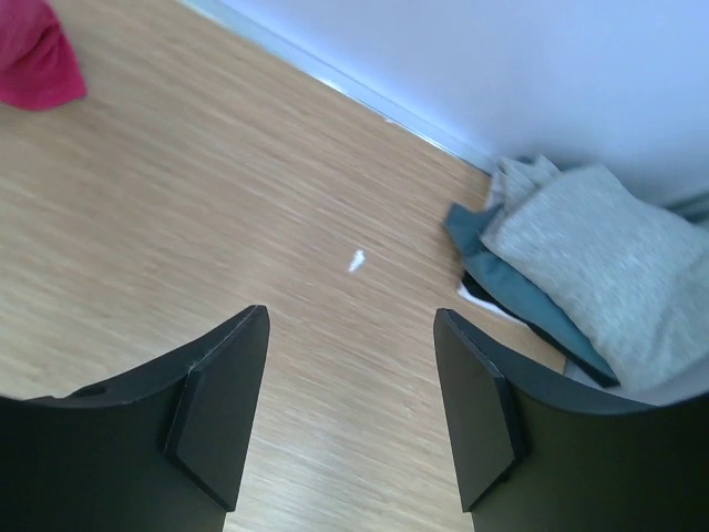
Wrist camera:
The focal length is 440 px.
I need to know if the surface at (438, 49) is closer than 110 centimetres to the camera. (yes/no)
Yes.

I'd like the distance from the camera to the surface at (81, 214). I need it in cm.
42.2

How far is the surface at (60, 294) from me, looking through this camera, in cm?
40.2

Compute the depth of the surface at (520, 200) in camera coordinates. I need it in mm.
473

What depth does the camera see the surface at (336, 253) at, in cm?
49.0

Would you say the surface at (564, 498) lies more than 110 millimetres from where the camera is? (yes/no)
No.

